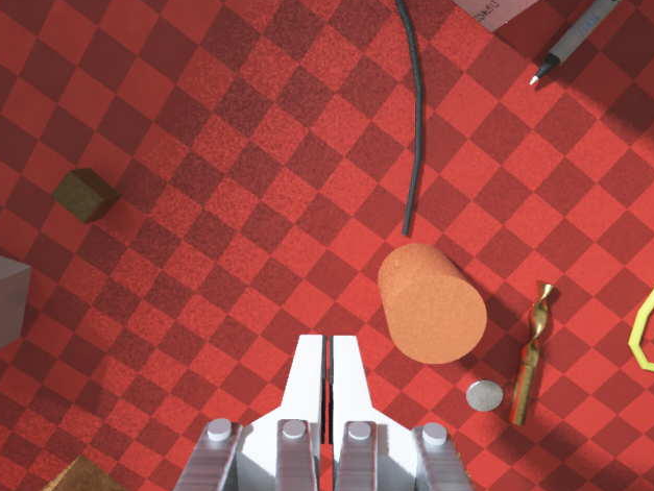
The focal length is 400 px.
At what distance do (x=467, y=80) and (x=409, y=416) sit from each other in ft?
0.621

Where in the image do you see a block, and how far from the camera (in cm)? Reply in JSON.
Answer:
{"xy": [86, 195], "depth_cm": 19.3}

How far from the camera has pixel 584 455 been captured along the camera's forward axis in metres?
0.244

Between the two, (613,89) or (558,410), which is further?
(558,410)

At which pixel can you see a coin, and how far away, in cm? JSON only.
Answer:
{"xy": [484, 395], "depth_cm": 23.3}

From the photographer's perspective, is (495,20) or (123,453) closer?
(495,20)

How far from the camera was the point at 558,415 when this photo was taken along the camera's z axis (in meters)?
0.237

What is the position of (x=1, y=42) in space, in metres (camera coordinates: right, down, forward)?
(-0.158, -0.099, 0.192)

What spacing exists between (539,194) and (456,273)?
0.239ft

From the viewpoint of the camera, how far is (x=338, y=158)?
0.202 meters

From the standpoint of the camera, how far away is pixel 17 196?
0.698ft

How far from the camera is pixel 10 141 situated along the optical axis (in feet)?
0.672

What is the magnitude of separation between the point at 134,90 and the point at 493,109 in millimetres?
177

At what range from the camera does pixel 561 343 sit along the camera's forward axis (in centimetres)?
22.5

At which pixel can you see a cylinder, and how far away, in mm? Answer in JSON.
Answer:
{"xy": [430, 304], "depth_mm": 167}

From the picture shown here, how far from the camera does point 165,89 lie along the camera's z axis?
0.196m

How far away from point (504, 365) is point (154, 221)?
21.1cm

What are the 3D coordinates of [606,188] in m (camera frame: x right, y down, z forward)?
(0.141, -0.029, 0.201)

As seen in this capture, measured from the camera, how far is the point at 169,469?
0.257 metres

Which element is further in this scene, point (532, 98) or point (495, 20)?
point (532, 98)
